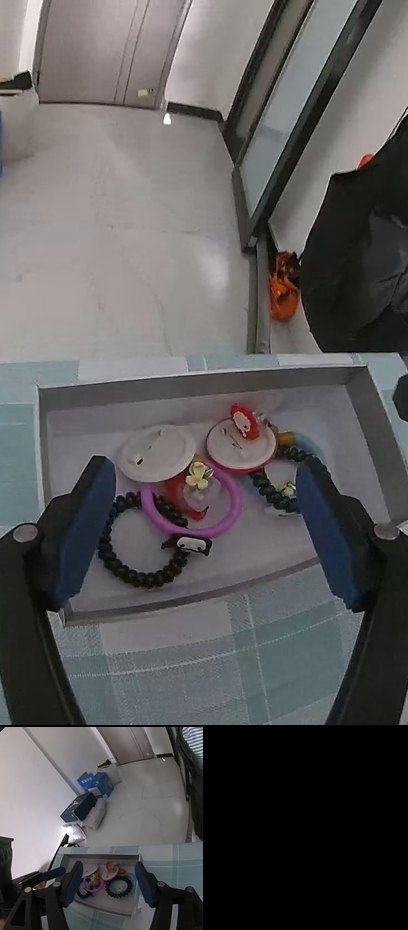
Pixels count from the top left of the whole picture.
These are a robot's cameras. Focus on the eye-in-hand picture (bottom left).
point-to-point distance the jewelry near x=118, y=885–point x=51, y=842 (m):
0.975
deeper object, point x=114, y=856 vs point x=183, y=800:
point x=183, y=800
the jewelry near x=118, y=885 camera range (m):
0.182
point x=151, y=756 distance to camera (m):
1.544
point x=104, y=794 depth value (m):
1.246
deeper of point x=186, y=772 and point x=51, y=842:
point x=51, y=842
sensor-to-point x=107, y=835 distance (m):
0.895
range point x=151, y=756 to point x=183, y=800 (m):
1.506
